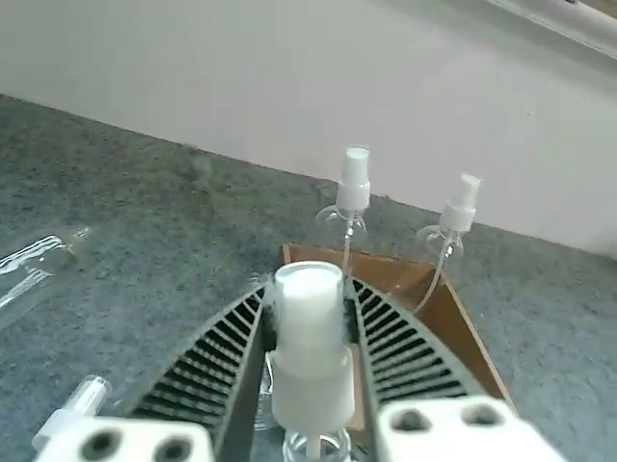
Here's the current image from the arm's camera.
the spot at (538, 368) depth (from camera): 0.40 m.
estimated 3D distance, the spot at (142, 42) to the spot at (588, 350): 0.53 m.
the spot at (159, 34) distance from the spot at (538, 368): 0.47 m.
camera-to-spot at (588, 350) distance: 0.44 m.
camera-to-spot at (412, 14) distance: 0.41 m.
depth of the spot at (142, 42): 0.42 m.
the spot at (126, 274) depth (from camera): 0.33 m.
